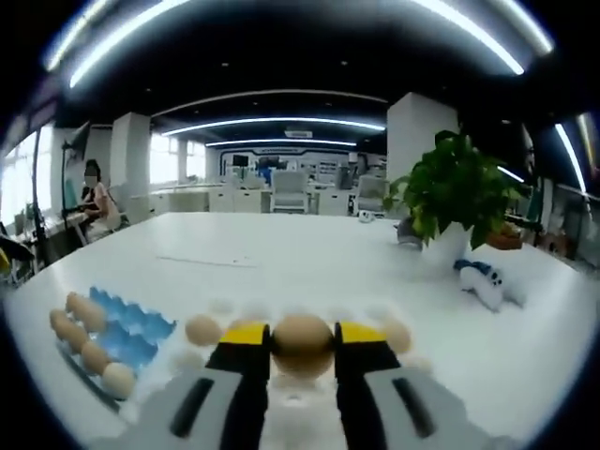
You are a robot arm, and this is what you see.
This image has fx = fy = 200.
Input: is pixel (453, 115) further away than 90 centimeters from cam
Output: yes
Input: distance from camera to pixel (275, 116) (centimetres)?
Output: roughly 426 centimeters
Input: What's the range from the camera to pixel (182, 281) (centimetres)?
Output: roughly 33 centimeters
Input: Is it the case that pixel (397, 144) is closer to the camera than pixel (351, 278)?
Output: no
Input: Which is nearer to the camera, would you say: pixel (264, 218) or pixel (395, 116)?
Output: pixel (264, 218)
Input: What's the straight distance from pixel (395, 116) over to pixel (264, 218) (centimetres)?
Output: roughly 336 centimeters
Input: How far are pixel (397, 144) and pixel (182, 281) from each other (centimetres)?
Output: roughly 354 centimeters
